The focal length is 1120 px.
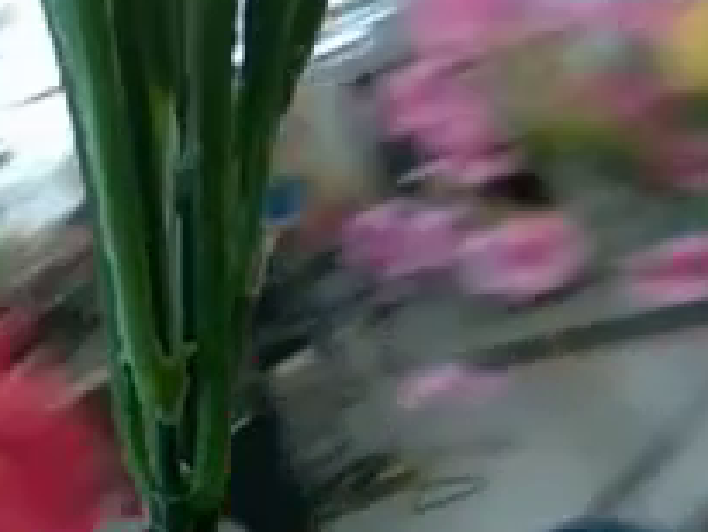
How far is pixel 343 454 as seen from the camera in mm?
4494

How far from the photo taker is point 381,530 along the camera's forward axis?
3905mm

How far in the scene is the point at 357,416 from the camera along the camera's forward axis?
459.5 cm

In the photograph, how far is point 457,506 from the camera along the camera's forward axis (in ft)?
12.72
